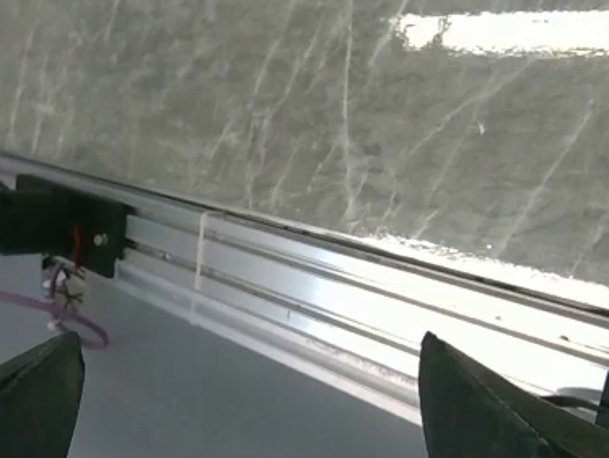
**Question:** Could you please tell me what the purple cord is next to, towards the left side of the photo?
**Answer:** A black bracket on the metal rail

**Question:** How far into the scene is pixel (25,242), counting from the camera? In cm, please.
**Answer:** approx. 58 cm

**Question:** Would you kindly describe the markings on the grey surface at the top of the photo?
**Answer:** It has pale, streaky lines running across it, mostly at a slant.

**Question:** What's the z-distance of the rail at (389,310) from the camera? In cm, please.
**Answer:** approx. 39 cm

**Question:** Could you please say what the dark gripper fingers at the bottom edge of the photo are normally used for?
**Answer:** Grasping and holding objects

